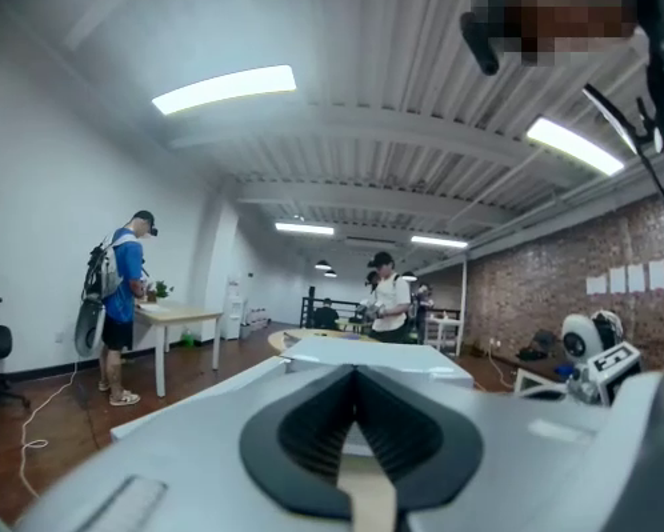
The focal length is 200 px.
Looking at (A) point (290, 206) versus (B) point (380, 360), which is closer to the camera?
(B) point (380, 360)

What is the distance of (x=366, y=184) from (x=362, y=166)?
48.6cm

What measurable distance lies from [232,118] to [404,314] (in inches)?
106.72

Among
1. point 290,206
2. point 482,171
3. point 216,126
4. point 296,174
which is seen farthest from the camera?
point 290,206

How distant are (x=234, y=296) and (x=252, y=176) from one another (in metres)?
2.199

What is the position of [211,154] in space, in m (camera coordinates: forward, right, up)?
(2.562, -1.810, 1.646)

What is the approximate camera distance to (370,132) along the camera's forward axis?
1.635 metres

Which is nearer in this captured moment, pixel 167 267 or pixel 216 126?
pixel 216 126

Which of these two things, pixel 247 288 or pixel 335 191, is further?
pixel 247 288

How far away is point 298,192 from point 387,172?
4.835 feet

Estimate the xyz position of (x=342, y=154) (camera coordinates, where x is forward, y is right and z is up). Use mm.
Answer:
(2429, 112, 1463)

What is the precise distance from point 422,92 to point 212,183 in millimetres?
3162

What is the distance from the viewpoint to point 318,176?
304.0 cm

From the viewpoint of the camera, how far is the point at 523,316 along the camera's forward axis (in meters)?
2.530

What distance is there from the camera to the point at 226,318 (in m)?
3.511

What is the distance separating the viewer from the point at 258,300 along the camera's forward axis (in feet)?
16.244

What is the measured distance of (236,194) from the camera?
335.2 centimetres

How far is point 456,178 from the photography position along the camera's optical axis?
2424 millimetres

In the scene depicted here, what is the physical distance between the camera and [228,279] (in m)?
3.587

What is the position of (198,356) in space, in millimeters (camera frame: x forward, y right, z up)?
(2521, -1959, -1297)

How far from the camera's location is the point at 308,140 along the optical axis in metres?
2.237

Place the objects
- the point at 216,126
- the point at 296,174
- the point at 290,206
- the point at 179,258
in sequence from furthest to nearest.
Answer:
the point at 290,206 → the point at 296,174 → the point at 179,258 → the point at 216,126

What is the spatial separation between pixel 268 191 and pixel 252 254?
1796 millimetres
